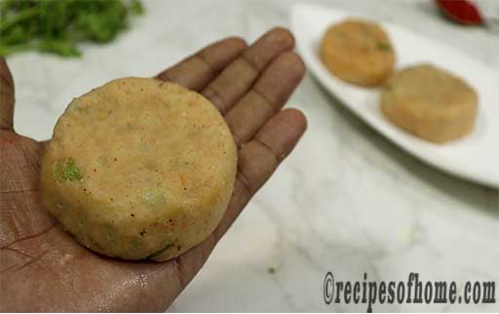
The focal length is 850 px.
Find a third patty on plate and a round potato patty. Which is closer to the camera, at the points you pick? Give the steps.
Third patty on plate: at (430, 103), depth ≈ 50.5 cm
Round potato patty: at (138, 170), depth ≈ 37.2 cm
Depths: 37.2 < 50.5
Closer: round potato patty
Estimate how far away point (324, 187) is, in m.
0.49
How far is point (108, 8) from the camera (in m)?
0.58
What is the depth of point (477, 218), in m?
0.48
